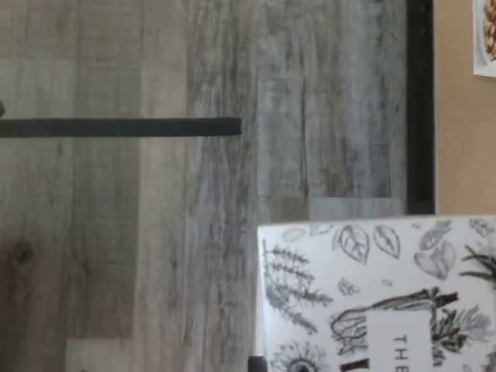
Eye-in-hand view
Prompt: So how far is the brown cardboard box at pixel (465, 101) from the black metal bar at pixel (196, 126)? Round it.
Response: 25 centimetres

